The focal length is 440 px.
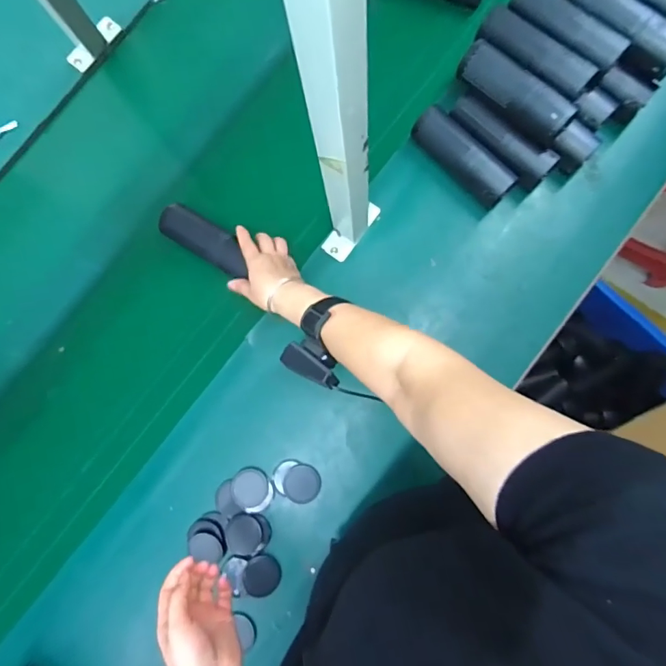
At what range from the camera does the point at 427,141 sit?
0.631 metres

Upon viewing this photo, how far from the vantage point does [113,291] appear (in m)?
0.687

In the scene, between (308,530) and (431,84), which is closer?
(308,530)

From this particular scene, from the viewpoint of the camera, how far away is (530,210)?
643 mm

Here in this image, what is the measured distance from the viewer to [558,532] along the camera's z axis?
0.203 metres

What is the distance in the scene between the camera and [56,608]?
62.9 centimetres

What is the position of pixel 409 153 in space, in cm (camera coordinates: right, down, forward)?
(11.5, -26.8, 65.6)

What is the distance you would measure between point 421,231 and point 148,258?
1.357 feet

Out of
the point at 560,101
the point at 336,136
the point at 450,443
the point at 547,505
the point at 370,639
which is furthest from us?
the point at 560,101

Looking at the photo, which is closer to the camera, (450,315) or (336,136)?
(336,136)

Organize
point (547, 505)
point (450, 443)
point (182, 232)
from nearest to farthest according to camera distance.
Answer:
1. point (547, 505)
2. point (450, 443)
3. point (182, 232)

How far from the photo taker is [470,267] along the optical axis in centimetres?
63.4

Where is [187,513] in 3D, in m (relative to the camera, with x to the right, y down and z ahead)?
(-0.214, 0.266, 0.644)

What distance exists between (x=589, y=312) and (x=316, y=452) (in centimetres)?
78.2

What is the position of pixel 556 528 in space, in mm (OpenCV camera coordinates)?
(104, 92, 205)

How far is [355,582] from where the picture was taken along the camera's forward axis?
0.969 ft

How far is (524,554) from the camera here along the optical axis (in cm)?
21.5

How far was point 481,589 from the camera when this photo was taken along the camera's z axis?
0.725ft

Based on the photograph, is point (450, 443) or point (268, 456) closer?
point (450, 443)

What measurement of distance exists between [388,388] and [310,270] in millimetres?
302

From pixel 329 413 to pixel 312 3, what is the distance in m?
0.483

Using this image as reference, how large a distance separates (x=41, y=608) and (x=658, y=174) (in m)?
1.104

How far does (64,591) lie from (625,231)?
0.963m
